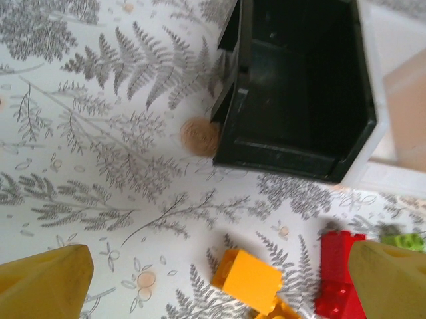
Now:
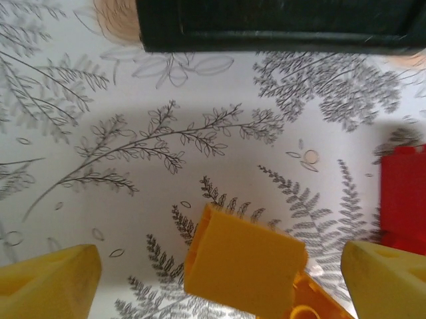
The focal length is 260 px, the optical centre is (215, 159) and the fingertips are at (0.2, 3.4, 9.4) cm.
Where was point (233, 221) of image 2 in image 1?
[248, 255]
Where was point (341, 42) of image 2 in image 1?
[302, 175]
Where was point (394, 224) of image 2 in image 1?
[329, 276]
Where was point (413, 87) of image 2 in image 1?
[338, 200]
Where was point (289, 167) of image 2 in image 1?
[272, 235]
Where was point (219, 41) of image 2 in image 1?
[248, 166]
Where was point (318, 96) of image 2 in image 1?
[289, 198]
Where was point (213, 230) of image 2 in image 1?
[239, 258]
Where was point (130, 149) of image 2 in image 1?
[188, 212]
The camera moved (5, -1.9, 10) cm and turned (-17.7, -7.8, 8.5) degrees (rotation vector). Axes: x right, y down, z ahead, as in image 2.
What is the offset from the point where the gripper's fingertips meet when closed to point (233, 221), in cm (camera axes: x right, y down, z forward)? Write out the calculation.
Match in image 1: (248, 255)
Lens distortion: small
Corrected for the turn = (248, 255) rotated by (17.7, 7.8, -8.5) degrees = (290, 164)
Disparity in x = 290 − 233 = 57 px
Pixels from centre = 290 − 215 = 75 px
Depth = (focal length × move right − pixels from centre × move ahead) ÷ disparity = (260 × 5 − 75 × 10) ÷ 57 = (1300 − 750) ÷ 57 = 550 ÷ 57 = 9.6 cm
Right of the camera = (x − centre x) × depth ÷ focal length = (233 − 215) × 9.6 ÷ 260 = 0.7 cm
Down from the camera = (y − centre y) × depth ÷ focal length = (221 − 159) × 9.6 ÷ 260 = 2.3 cm
Offset = (right, down, depth) − fingertips = (0.7, 2.3, 9.6) − (0.2, 3.4, 9.4) = (0.5, -1.1, 0.2) cm
Between the fingers? maybe
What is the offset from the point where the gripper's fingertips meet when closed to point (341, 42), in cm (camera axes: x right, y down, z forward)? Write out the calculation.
Match in image 1: (302, 175)
Lens distortion: small
Corrected for the turn = (302, 175) rotated by (17.7, 7.8, -8.5) degrees = (343, 75)
Disparity in y = 75 − 42 = 33 px
Pixels from centre = 75 − 159 = -84 px
Depth = (focal length × move down − pixels from centre × move ahead) ÷ disparity = (260 × (-1.9) − (-84) × 10) ÷ 33 = (-494 − (-840)) ÷ 33 = 346 ÷ 33 = 10.5 cm
Right of the camera = (x − centre x) × depth ÷ focal length = (341 − 215) × 10.5 ÷ 260 = 5.1 cm
Down from the camera = (y − centre y) × depth ÷ focal length = (42 − 159) × 10.5 ÷ 260 = -4.7 cm
Offset = (right, down, depth) − fingertips = (5.1, -4.7, 10.5) − (0.2, 3.4, 9.4) = (4.9, -8.1, 1.1) cm
Between the fingers? no
